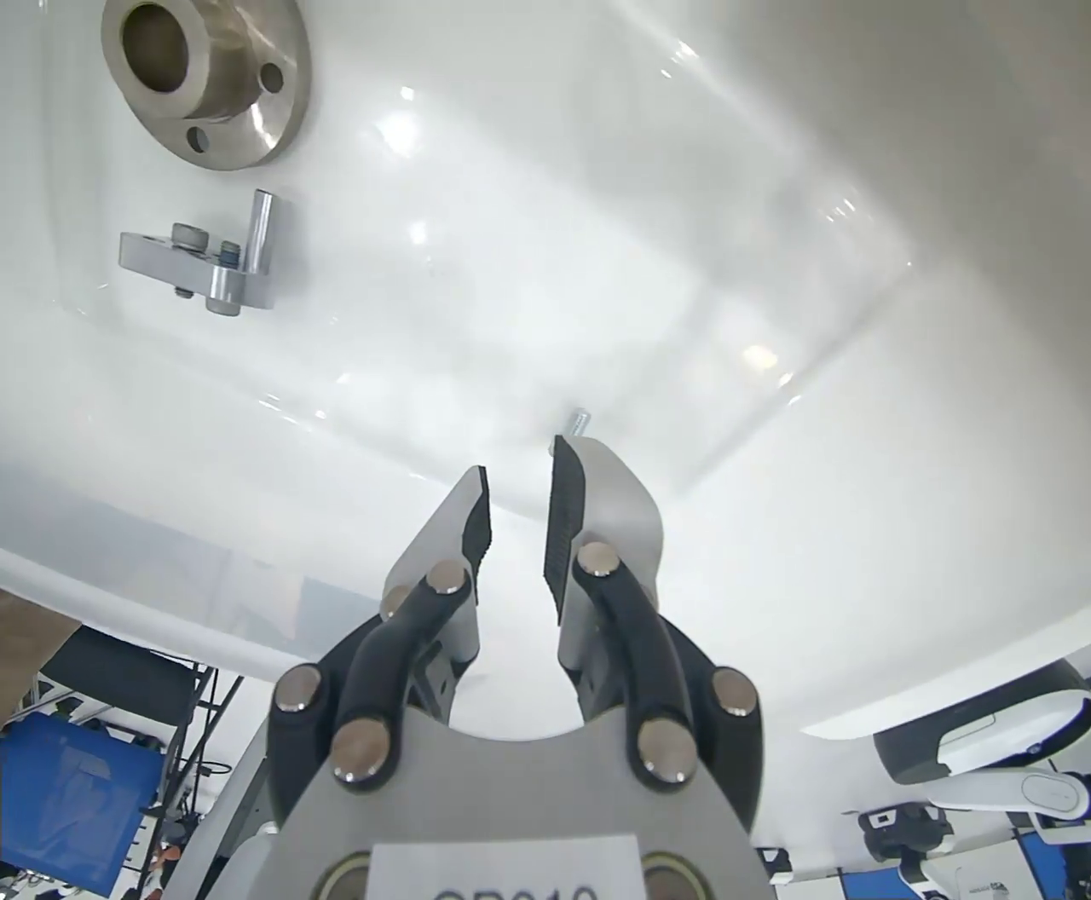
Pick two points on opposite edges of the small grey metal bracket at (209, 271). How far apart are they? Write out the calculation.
Physical size ≈ 3.0 cm
Edge pixels: (196, 229), (224, 315)
Size in pixels = √((224 − 196)² + (315 − 229)²) = 90 px
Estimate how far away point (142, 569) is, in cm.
26.0
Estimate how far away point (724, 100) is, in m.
0.105
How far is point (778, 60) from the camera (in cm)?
9.9
